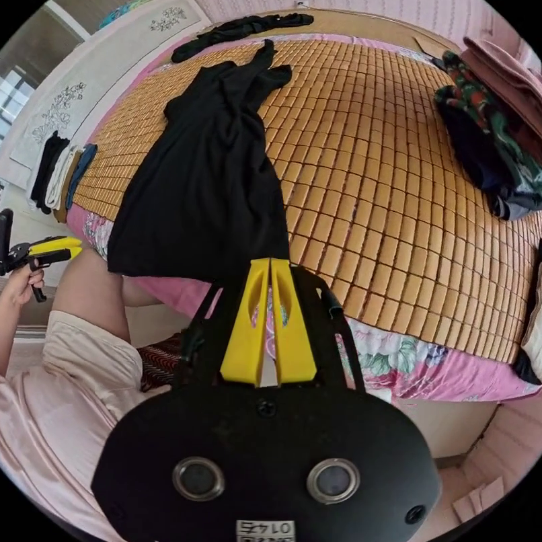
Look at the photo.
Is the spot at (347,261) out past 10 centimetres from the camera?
Yep.
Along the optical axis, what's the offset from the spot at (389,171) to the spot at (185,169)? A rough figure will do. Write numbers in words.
Eight centimetres.
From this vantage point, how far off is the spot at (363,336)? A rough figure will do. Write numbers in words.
Twenty-four centimetres.
